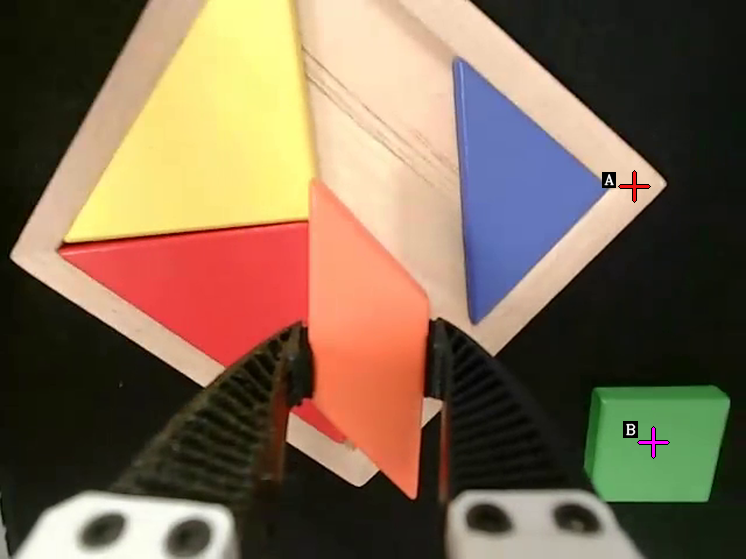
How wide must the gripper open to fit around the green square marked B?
3.7 cm
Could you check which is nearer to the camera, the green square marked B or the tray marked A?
the tray
